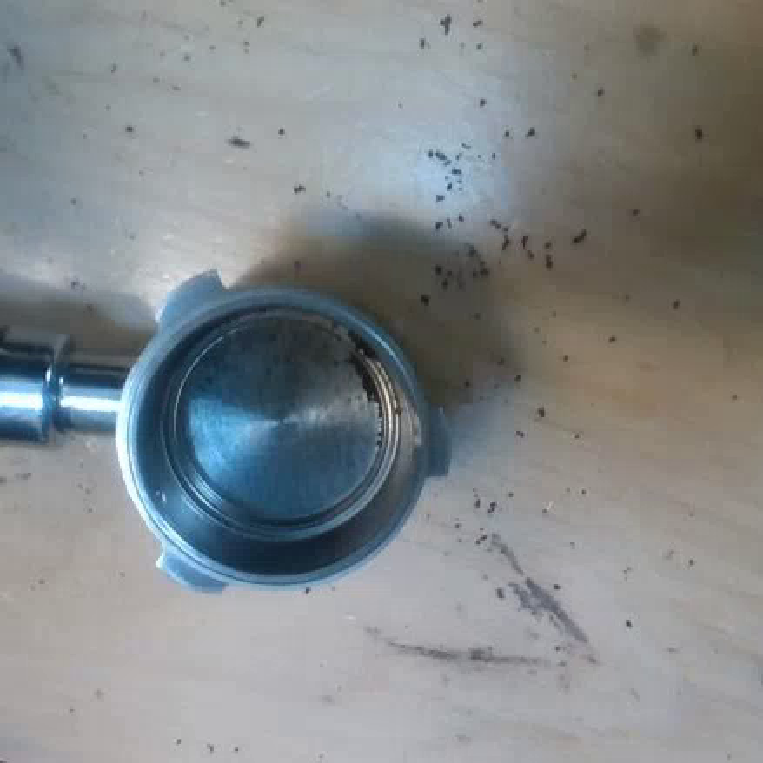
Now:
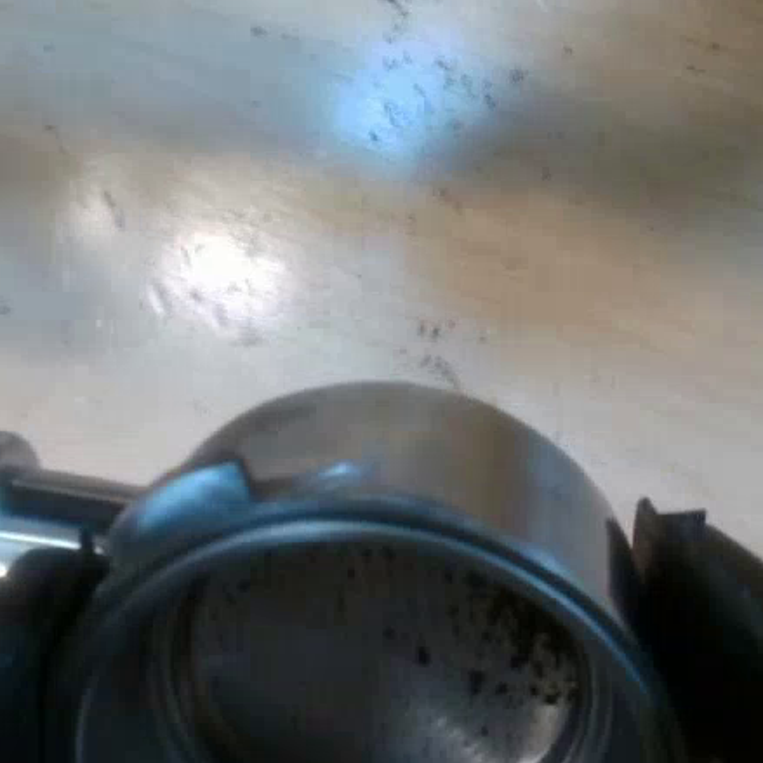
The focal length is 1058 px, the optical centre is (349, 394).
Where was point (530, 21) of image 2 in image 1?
[595, 183]
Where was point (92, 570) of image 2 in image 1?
on the gripper
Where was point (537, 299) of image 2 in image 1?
[606, 475]
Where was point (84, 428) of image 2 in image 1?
[106, 605]
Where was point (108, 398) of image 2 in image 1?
[133, 574]
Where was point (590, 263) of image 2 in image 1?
[664, 437]
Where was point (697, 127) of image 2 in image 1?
out of view
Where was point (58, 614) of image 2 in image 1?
on the gripper
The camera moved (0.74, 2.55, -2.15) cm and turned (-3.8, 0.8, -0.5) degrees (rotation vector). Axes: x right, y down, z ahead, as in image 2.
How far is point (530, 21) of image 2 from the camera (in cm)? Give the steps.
Same point in image 1: (595, 183)
Lens distortion: small
With the camera's turn undone = (595, 183) rotated by (3.8, -0.8, 0.5) degrees = (585, 112)
Disparity in y = 112 - 21 = 91 px
Pixels from centre = 112 - 394 = -282 px
Depth = (focal length * move down - pixels from centre * move ahead) / disparity = (1058 * 2.55 - (-282) * (-2.15)) / 91 = (2697.9 - 606.3) / 91 = 2091.6 / 91 = 23.0 cm
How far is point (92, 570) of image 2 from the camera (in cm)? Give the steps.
Same point in image 1: it moves with the camera, so can't triangulate
Estimated depth ~ 10.1 cm
